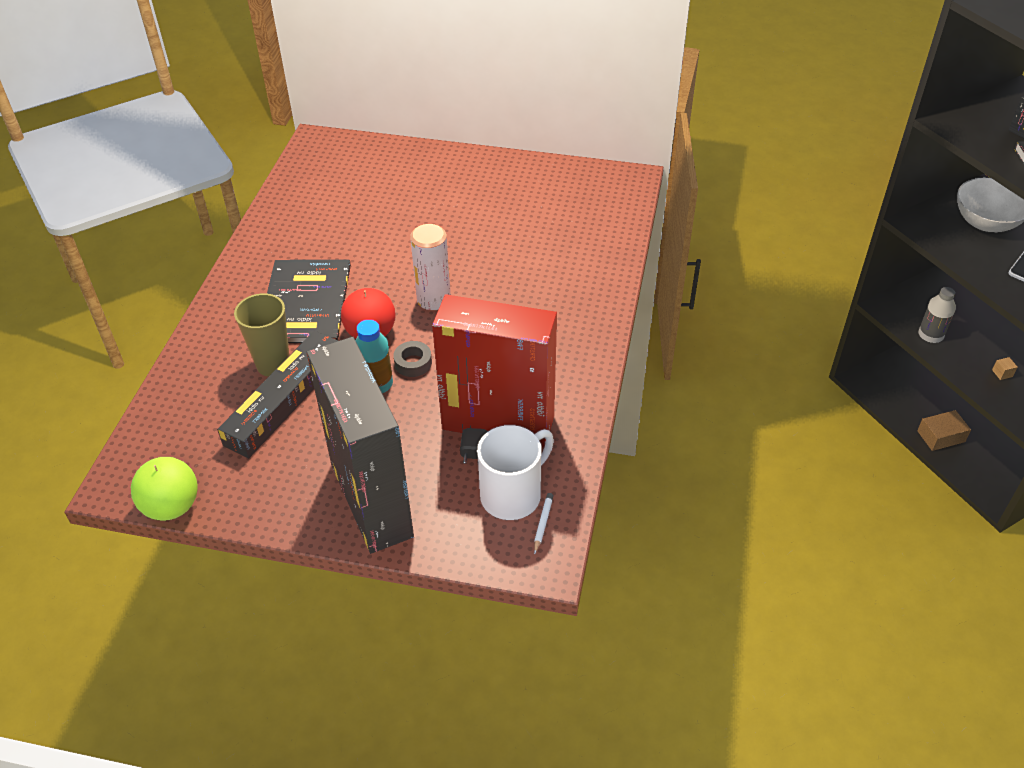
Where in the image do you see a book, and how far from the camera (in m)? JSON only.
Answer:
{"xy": [311, 295], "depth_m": 1.648}

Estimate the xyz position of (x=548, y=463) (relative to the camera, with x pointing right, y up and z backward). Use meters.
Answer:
(0.049, -0.107, -1.435)

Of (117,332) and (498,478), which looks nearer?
(498,478)

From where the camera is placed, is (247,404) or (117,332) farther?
(117,332)

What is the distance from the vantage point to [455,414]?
1445 mm

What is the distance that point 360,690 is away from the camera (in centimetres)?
209.8

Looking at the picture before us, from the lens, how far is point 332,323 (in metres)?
1.605

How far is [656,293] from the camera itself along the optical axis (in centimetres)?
280.9

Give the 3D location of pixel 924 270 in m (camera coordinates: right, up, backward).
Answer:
(0.977, 0.269, -2.517)

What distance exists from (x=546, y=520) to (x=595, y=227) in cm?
60.3

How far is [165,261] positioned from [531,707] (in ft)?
5.468

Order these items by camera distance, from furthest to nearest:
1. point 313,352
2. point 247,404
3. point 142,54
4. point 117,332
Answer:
point 117,332 > point 142,54 > point 247,404 > point 313,352

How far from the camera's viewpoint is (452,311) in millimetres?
1342

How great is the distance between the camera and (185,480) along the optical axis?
1.347m

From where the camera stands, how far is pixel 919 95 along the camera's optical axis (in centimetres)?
204.7

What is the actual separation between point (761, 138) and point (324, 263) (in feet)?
6.724

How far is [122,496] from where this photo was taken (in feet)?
4.612

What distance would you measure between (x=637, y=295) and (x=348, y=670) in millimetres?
1000
